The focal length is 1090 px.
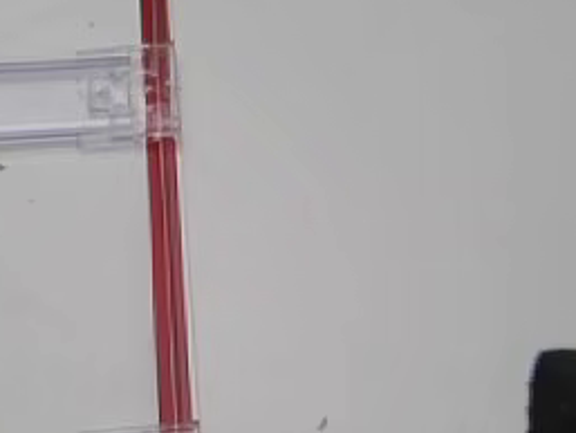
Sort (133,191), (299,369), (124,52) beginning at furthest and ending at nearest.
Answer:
(124,52)
(133,191)
(299,369)

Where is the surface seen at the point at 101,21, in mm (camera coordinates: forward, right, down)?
(406, -70, -74)

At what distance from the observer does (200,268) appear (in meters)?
0.362

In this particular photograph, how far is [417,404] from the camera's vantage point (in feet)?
1.138

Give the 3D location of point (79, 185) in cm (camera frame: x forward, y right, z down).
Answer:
(37.3, -7.2, -1.1)

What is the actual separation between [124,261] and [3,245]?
0.041 m

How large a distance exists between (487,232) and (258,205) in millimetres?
78

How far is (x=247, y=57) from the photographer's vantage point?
0.403 metres

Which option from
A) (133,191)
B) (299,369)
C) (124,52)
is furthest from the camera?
(124,52)

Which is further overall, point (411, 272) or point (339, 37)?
point (339, 37)

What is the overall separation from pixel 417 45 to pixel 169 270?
0.130 m

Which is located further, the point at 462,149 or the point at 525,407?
the point at 462,149

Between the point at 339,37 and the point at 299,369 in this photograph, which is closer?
the point at 299,369

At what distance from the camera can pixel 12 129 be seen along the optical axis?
0.381 metres

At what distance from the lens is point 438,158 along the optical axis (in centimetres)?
38.8

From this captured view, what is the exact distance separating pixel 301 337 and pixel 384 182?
65 millimetres

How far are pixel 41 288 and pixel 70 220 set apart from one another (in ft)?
0.084

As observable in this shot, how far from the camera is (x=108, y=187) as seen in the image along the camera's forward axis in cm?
37.3

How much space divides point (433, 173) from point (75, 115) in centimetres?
12.8

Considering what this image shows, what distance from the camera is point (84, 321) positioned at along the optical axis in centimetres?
35.0

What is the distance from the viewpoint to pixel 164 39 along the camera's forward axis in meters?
0.404

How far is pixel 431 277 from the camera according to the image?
36.7cm

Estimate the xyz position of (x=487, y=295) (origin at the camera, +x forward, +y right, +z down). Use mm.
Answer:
(366, 65, 25)
